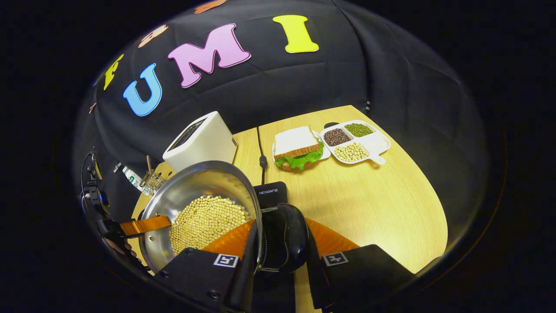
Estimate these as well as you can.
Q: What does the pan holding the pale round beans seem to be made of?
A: Shiny metal
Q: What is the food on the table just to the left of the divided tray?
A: A sandwich
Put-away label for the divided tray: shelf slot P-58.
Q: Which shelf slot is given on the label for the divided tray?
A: The label gives shelf slot P-58.
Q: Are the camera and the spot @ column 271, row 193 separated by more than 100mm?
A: yep
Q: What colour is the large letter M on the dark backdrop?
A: The letter M is pink.
